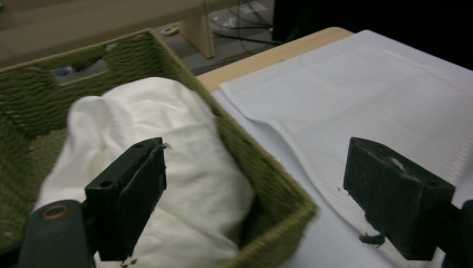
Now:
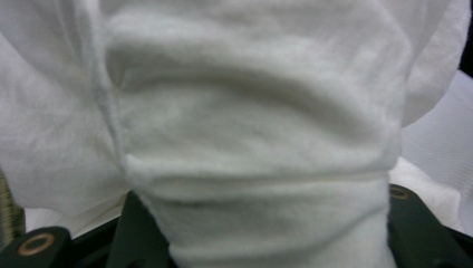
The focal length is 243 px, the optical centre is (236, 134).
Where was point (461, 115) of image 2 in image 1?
[455, 108]
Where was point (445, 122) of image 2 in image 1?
[438, 115]
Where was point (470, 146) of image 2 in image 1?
[470, 136]
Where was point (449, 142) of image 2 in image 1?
[445, 133]
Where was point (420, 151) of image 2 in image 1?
[412, 143]
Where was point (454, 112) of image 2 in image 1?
[447, 105]
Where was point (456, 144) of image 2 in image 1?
[454, 135]
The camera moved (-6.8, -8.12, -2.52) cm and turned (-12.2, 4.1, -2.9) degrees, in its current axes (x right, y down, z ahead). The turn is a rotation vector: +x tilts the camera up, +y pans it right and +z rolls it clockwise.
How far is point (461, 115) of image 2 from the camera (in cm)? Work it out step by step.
Match in image 1: (455, 108)
Lens distortion: small
Corrected for the turn = (455, 108) rotated by (12.2, -4.1, 2.9) degrees = (435, 68)
Shift in y = 68 - 115 = -47 px
Pixels from centre = 68 - 134 = -66 px
Depth = (focal length · move down - pixels from centre · move ahead) / shift = (243 · (-8.12) - (-66) · (-2.52)) / (-47) = (-1973.16 - 166.32) / (-47) = -2139.48 / (-47) = 45.5 cm
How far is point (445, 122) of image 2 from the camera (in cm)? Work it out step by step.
Match in image 1: (438, 115)
Lens distortion: small
Corrected for the turn = (438, 115) rotated by (12.2, -4.1, 2.9) degrees = (418, 74)
Shift in y = 74 - 122 = -48 px
Pixels from centre = 74 - 134 = -60 px
Depth = (focal length · move down - pixels from centre · move ahead) / shift = (243 · (-8.12) - (-60) · (-2.52)) / (-48) = (-1973.16 - 151.2) / (-48) = -2124.36 / (-48) = 44.3 cm
